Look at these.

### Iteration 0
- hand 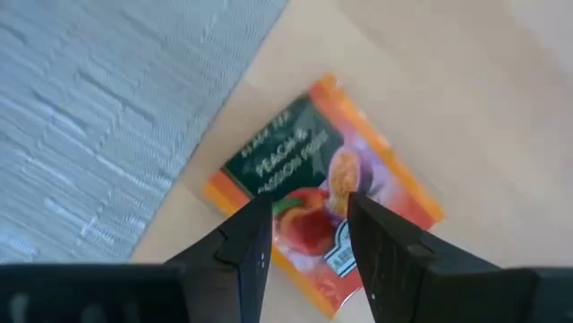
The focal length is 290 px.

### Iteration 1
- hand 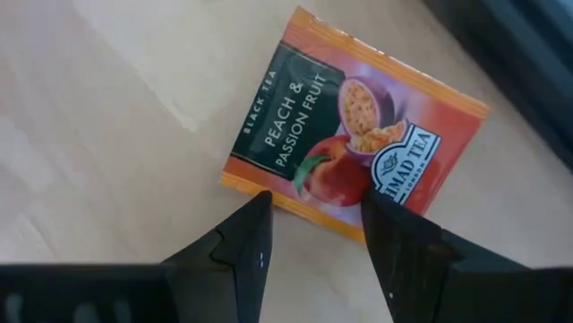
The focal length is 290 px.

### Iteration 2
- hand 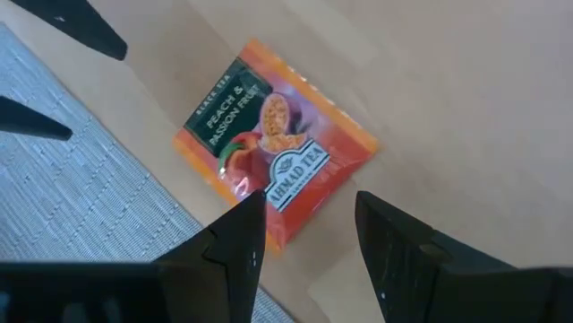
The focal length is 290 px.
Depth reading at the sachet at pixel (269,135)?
approximately 13.1 cm

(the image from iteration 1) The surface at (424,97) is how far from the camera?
approximately 8.9 cm

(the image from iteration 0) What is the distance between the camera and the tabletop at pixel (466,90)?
approximately 11.7 cm

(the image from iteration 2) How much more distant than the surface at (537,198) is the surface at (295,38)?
approximately 3.4 cm

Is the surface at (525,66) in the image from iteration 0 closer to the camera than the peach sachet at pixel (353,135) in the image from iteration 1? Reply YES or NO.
NO

